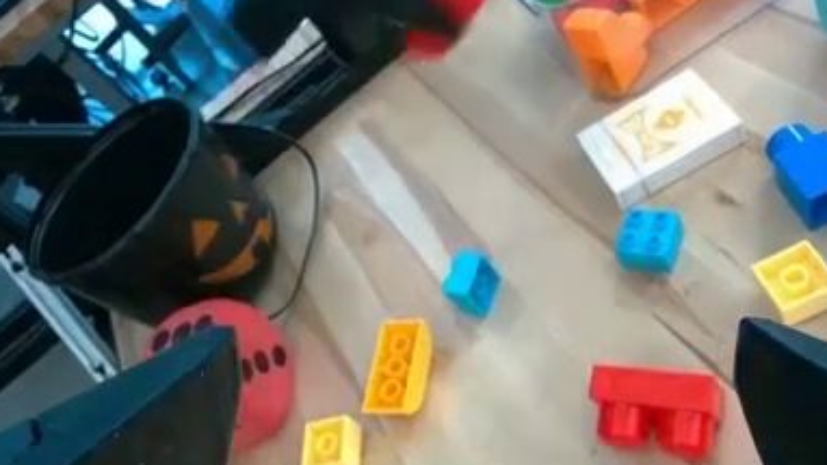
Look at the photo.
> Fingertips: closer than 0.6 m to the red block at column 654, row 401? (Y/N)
Y.
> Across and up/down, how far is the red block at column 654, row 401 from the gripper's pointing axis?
Right 0.098 m, down 0.145 m.
